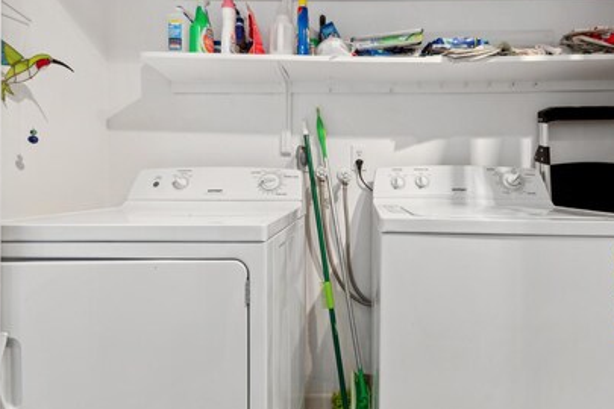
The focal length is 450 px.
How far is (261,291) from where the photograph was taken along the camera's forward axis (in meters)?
1.09

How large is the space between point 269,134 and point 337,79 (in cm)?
41

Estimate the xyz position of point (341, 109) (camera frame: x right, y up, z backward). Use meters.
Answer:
(0.17, 0.44, -2.06)

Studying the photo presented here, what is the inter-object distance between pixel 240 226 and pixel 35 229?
479 mm

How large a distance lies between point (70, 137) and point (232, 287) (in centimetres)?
128

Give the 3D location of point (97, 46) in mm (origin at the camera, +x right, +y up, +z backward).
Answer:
(-943, 724, -2086)

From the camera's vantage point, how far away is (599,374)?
3.56 feet

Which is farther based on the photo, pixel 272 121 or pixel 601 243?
pixel 272 121

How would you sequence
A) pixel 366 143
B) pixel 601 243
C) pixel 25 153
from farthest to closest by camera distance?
pixel 366 143
pixel 25 153
pixel 601 243

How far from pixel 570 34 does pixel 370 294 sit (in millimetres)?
1391

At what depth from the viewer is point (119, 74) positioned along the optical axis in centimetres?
216

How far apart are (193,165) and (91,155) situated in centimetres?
44

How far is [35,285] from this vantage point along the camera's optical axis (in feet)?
3.63

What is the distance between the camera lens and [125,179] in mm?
2192

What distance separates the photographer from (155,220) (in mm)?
1298

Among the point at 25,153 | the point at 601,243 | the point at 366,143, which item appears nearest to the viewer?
the point at 601,243

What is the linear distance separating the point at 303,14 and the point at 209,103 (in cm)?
62

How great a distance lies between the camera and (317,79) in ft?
6.64

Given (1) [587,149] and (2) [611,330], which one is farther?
(1) [587,149]

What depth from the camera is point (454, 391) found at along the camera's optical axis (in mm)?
1118

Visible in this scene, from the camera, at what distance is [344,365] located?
6.96ft

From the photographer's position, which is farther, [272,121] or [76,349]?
[272,121]

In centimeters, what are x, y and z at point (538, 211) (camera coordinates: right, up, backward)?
(83, -2, -155)
